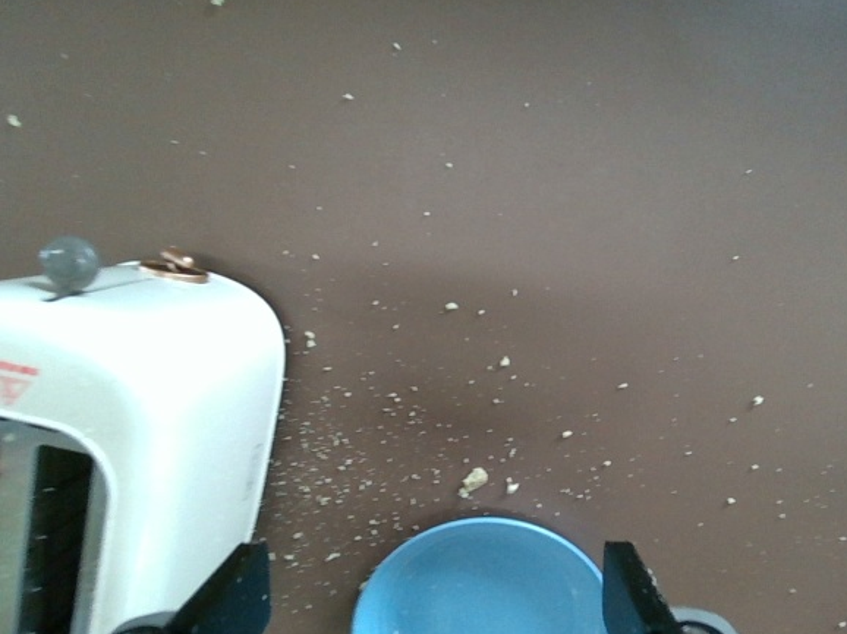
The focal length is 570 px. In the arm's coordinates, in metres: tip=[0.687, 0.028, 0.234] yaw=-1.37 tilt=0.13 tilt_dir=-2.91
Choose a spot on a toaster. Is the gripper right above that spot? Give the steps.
Toaster: at (141, 378)
Going straight down, the gripper lands at: (457, 355)
Offset right in the picture: about -0.129 m
Offset up in the picture: about 0.031 m (measured in the arm's xy plane; from this camera angle, the point appears below the landing spot)
Picture right, in the arm's axes = (cos(yaw), sin(yaw)) = (cos(-1.37), sin(-1.37)) = (0.199, -0.980)
Picture up, in the arm's axes = (-sin(yaw), cos(yaw)) = (0.980, 0.199)
Move = offset right * picture right + offset up * picture up = -0.129 * (0.199, -0.980) + 0.031 * (0.980, 0.199) = (0.005, 0.133) m
Goal = tip + move = (0.687, 0.028) + (0.005, 0.133) = (0.692, 0.161) m
Length of the move = sqrt(0.005^2 + 0.133^2) = 0.133 m
Lined up (within 0.02 m)? 0.133 >= 0.02, so no
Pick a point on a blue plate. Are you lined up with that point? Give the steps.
Blue plate: at (490, 601)
Going straight down, the gripper lands at: (457, 355)
Offset right in the picture: about 0.021 m
Offset up in the picture: about -0.190 m
Picture right, in the arm's axes = (cos(yaw), sin(yaw)) = (cos(-1.37), sin(-1.37)) = (0.199, -0.980)
Picture up, in the arm's axes = (-sin(yaw), cos(yaw)) = (0.980, 0.199)
Move = offset right * picture right + offset up * picture up = 0.021 * (0.199, -0.980) + (-0.190) * (0.980, 0.199) = (-0.182, -0.058) m
Goal = tip + move = (0.687, 0.028) + (-0.182, -0.058) = (0.505, -0.030) m
Length of the move = sqrt((-0.182)^2 + (-0.058)^2) = 0.191 m
Lined up (within 0.02 m)? 0.191 >= 0.02, so no
